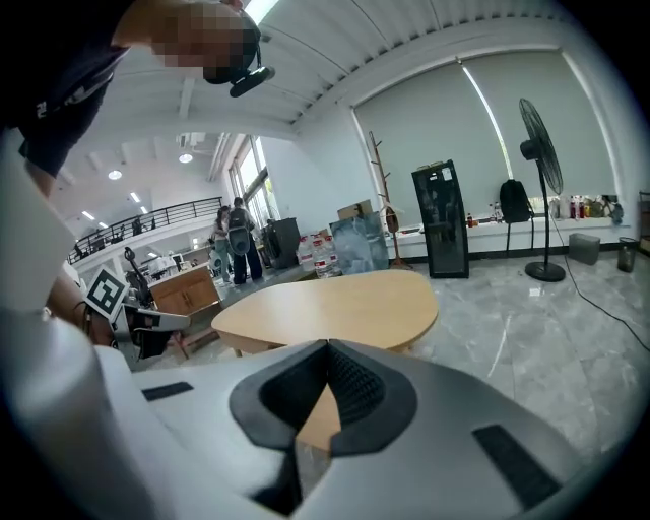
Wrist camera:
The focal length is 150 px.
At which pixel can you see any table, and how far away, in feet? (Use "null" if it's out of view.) (334, 304), 1.8 feet
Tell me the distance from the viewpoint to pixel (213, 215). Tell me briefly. Roughly 19.7 feet.
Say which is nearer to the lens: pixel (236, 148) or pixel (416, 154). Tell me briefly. pixel (416, 154)
